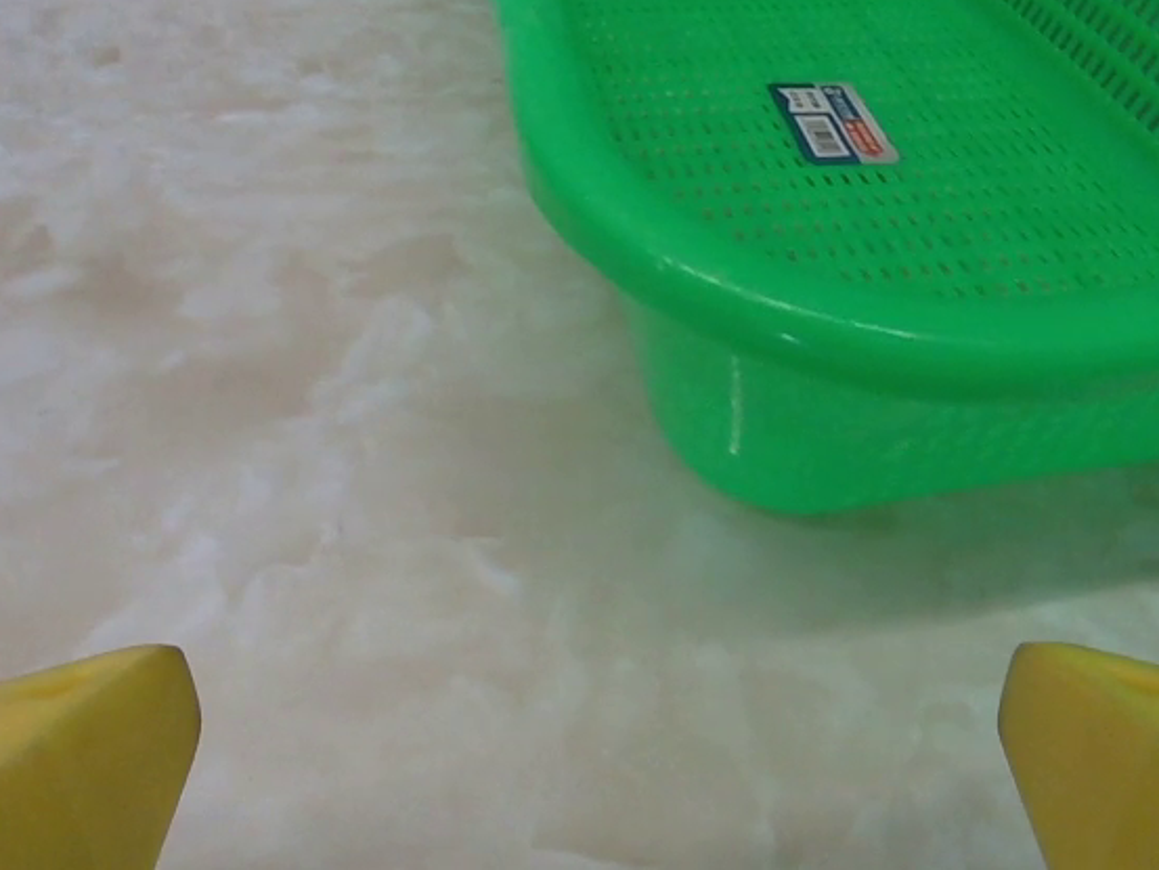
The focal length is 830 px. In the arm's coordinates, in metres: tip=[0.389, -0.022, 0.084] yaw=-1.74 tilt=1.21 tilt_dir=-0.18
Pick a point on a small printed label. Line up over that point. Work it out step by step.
Small printed label: pixel (833, 120)
Spot straight below the gripper: (586, 855)
Gap right in the image ≈ 0.089 m
Gap up in the image ≈ 0.238 m
Image right, in the arm's axes = (cos(yaw), sin(yaw)) = (cos(-1.74), sin(-1.74)) = (-0.168, -0.986)
Image up, in the arm's axes = (-sin(yaw), cos(yaw)) = (0.986, -0.168)
Move = gap right * image right + gap up * image up = 0.089 * (-0.168, -0.986) + 0.238 * (0.986, -0.168) = (0.220, -0.128) m
New position = tip + move = (0.389, -0.022) + (0.220, -0.128) = (0.609, -0.150) m
Length of the move = sqrt(0.220^2 + (-0.128)^2) = 0.255 m
Lined up before the move (within 0.02 m)? 0.255 >= 0.02, so no
